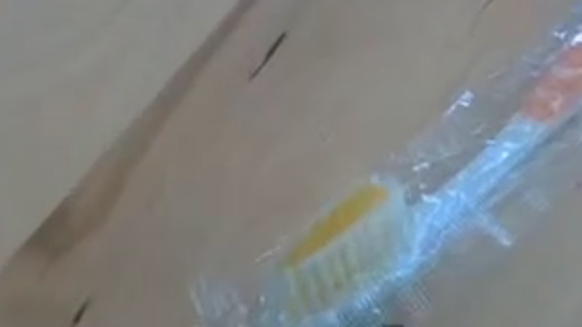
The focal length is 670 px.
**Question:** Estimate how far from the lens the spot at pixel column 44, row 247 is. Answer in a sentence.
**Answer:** I'd estimate 10.9 centimeters.

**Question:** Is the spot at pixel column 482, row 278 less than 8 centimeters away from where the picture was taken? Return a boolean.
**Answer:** false

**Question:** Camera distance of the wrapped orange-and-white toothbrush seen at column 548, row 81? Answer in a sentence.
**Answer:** It's about 13.3 centimeters away.

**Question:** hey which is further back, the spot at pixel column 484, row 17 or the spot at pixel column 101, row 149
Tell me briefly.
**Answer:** Probably the spot at pixel column 484, row 17.

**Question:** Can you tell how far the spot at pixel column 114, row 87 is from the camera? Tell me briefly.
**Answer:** 12.6 centimeters, roughly.

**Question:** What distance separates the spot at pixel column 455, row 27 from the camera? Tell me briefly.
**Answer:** About 13.8 centimeters from the camera.

